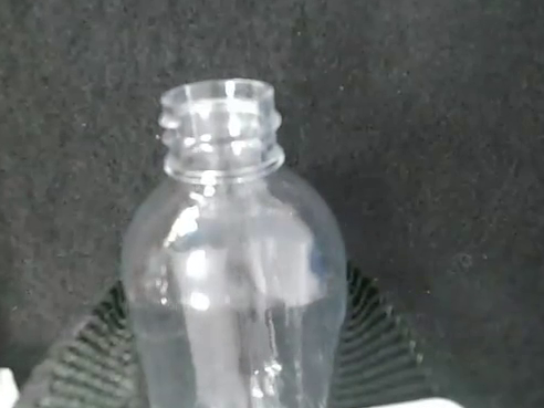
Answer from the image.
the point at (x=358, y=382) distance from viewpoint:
9.0 centimetres.
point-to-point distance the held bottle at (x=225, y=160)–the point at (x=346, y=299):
4.0 centimetres.
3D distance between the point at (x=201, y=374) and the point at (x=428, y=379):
4.1 centimetres.
